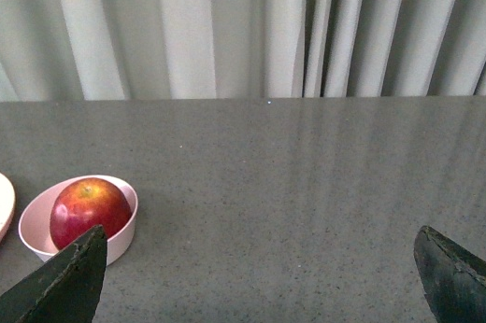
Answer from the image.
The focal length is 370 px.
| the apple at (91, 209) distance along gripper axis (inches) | 8.1 |
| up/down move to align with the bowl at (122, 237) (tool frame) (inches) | 7.6 down |
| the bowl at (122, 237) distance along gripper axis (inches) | 8.2 |
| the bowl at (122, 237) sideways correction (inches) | 4.6 to the left |
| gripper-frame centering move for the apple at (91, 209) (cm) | 14.3 to the left and 15.7 down |
